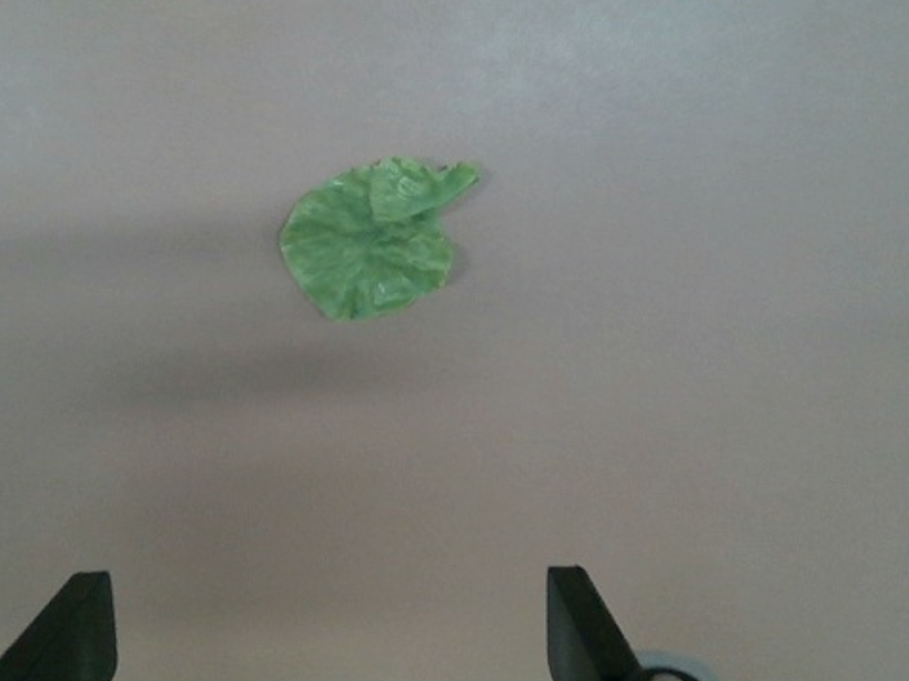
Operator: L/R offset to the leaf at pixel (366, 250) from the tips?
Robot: 4 millimetres right.
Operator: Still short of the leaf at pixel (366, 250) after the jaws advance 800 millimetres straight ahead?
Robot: no
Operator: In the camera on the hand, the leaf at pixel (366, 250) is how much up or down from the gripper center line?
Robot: It's 61 millimetres up.
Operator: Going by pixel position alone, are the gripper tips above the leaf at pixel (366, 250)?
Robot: No.
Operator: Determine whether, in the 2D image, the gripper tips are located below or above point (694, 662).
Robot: In the 2D image, the gripper tips are above point (694, 662).
